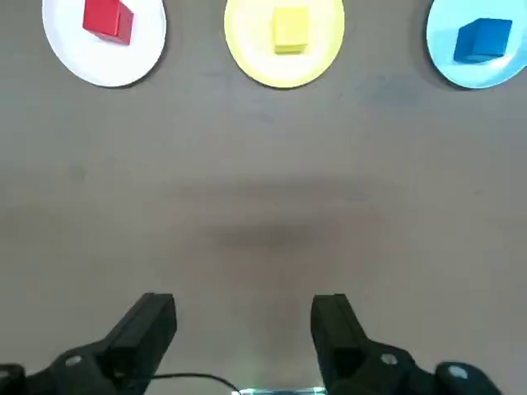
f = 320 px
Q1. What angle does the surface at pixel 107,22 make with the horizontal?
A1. 1 deg

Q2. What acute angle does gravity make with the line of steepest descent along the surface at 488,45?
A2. 87 deg

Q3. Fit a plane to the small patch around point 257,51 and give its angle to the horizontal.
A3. 4 deg

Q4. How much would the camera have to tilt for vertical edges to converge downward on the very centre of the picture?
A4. 13 deg

